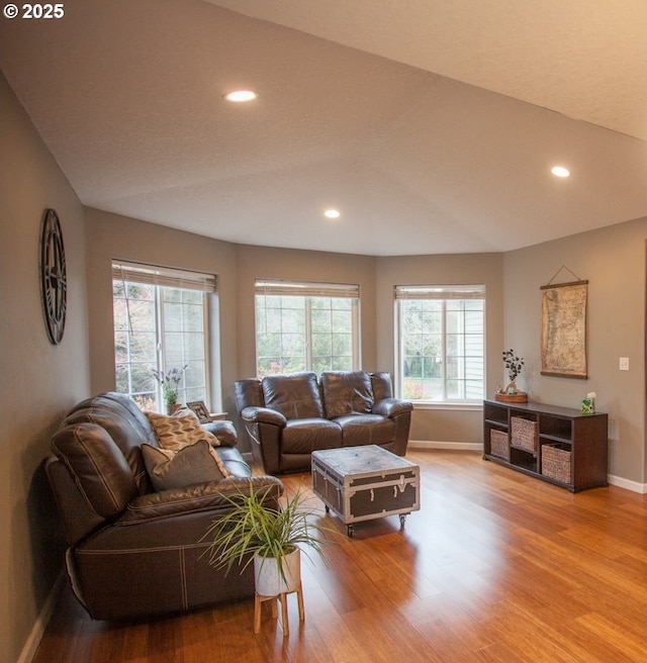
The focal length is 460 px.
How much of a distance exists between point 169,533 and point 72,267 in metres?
1.98

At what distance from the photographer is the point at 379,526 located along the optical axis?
3.28 metres

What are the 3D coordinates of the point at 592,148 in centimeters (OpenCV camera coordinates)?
(179, -122, 302)

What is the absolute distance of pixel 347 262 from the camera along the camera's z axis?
5.64 meters

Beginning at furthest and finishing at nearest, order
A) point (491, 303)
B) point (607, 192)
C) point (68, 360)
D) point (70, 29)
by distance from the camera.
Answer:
1. point (491, 303)
2. point (607, 192)
3. point (68, 360)
4. point (70, 29)

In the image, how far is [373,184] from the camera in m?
3.87

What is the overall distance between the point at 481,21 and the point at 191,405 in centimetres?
382

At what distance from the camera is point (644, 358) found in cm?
378

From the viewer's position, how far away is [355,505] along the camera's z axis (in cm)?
305

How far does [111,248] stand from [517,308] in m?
4.18

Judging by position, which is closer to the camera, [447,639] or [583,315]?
[447,639]

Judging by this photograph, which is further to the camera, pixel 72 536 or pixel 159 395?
pixel 159 395

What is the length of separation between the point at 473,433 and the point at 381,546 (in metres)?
2.78

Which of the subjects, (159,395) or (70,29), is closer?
(70,29)

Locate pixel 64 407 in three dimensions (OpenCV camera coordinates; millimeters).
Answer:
(-1565, 461, 2746)

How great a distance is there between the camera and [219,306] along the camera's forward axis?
4863 mm

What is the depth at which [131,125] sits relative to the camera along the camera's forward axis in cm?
239

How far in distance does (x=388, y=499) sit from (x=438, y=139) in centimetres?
252

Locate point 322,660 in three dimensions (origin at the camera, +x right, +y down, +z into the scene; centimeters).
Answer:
(0, 138, 191)

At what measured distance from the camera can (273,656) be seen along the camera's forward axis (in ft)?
6.39

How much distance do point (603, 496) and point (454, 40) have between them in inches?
146

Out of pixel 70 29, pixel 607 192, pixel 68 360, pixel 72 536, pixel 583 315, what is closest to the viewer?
pixel 70 29

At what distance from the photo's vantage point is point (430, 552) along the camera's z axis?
286 centimetres
